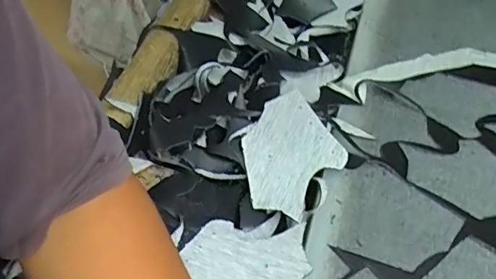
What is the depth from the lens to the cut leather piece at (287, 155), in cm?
49.1
